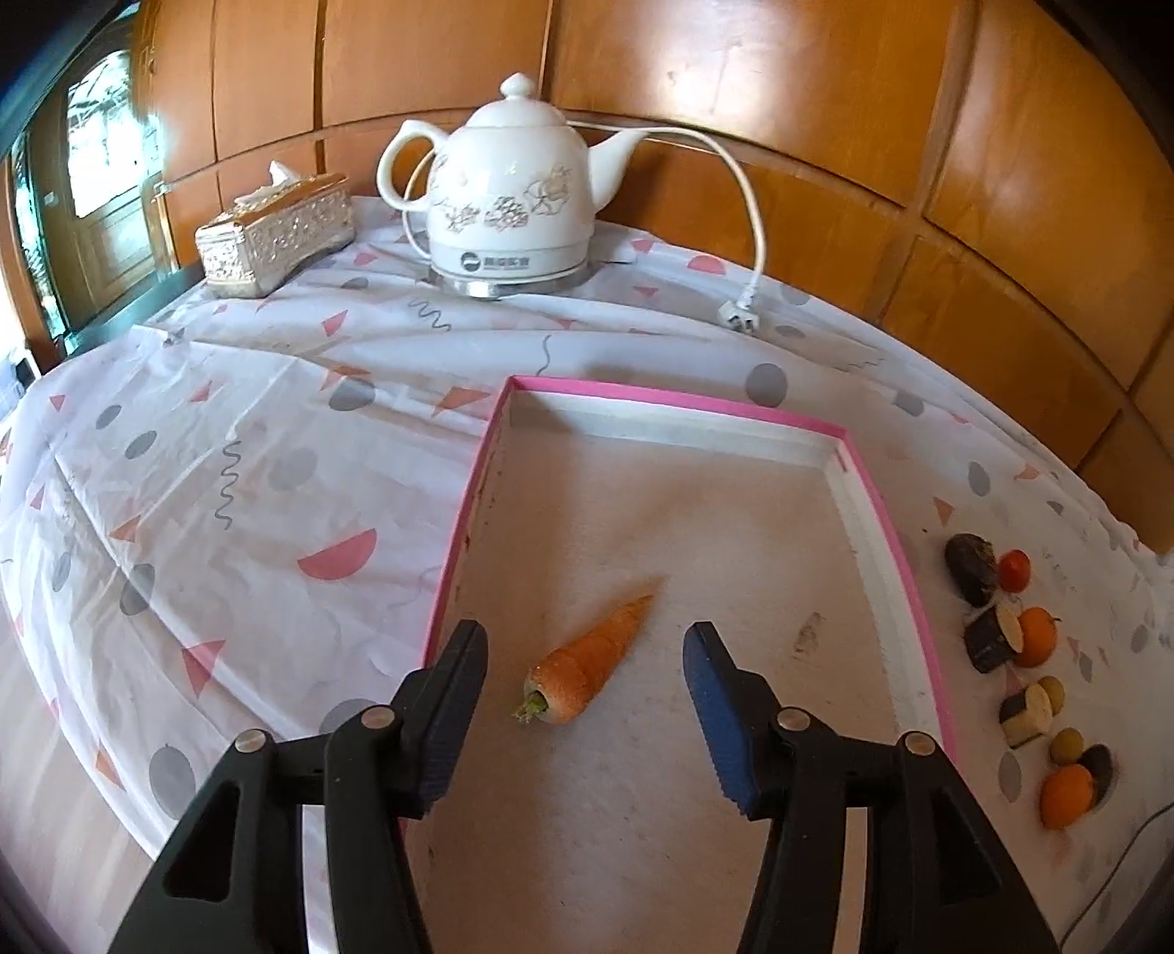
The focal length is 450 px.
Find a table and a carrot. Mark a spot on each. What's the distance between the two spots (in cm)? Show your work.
Table: pixel (242, 468), depth ≈ 19.8 cm
Carrot: pixel (588, 660), depth ≈ 13.8 cm
Offset in the image plane ≈ 20.4 cm
Depth offset = 19.8 - 13.8 = 6.0 cm
Total distance = √(offset in the image plane² + depth offset²) = √(20.4² + 6.0²) = 21.3 cm
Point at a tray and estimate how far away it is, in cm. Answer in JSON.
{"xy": [891, 547], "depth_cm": 17.3}
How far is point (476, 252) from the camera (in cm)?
31.1
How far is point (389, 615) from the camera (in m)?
0.16
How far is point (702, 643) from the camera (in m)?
0.10
